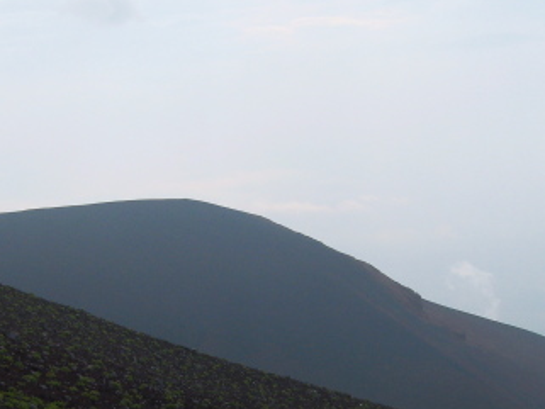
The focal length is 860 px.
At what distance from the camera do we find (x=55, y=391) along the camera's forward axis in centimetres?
4059

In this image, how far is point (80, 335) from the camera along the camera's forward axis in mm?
60261

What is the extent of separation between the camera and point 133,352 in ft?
200

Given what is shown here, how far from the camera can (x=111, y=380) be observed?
156 ft

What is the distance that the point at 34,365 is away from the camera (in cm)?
4423

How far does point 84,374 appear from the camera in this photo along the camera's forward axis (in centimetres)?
4670
